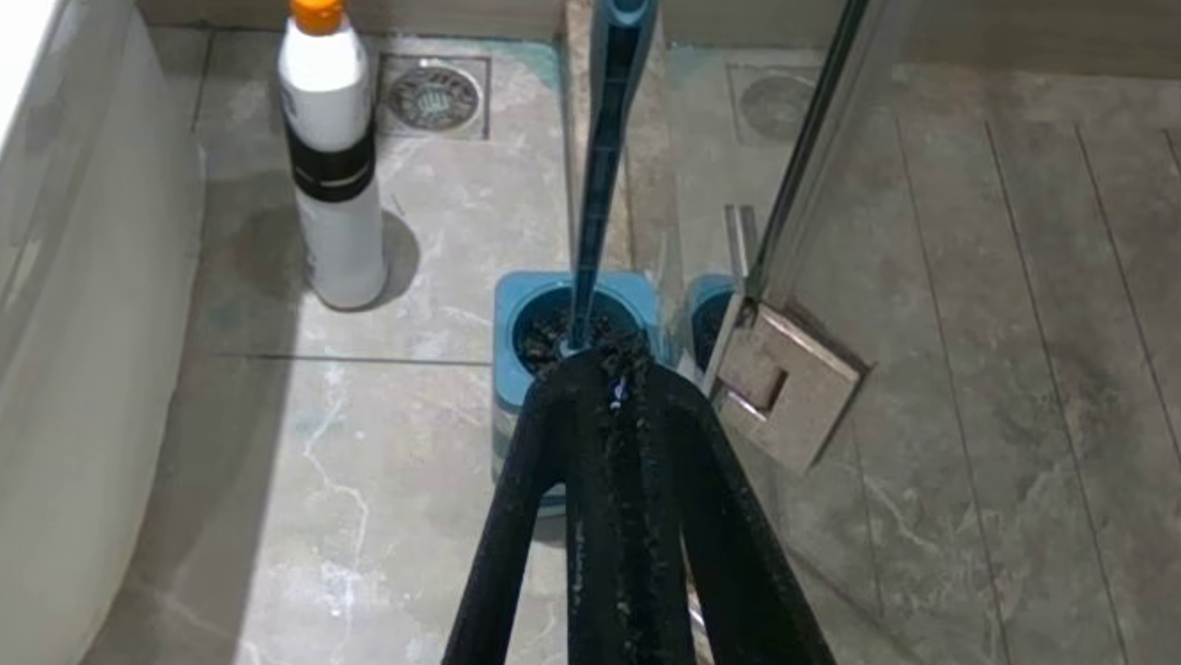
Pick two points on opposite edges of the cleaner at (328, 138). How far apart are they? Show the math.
Real span ≈ 5.7 cm
Edges: (288, 143), (375, 134)
Span in the image = √((375 - 288)² + (143 - 134)²) = 87 px
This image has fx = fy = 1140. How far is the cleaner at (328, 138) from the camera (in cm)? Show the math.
Depth = focal length · real span / span in the image = 1140 · 5.7 / 87 = 74.7 cm
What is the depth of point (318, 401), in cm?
85.4
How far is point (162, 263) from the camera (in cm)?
92.0
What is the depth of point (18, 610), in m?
0.70
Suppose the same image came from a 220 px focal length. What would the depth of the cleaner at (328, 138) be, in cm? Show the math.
Depth = focal length · real span / span in the image = 220 · 5.7 / 87 = 14.4 cm
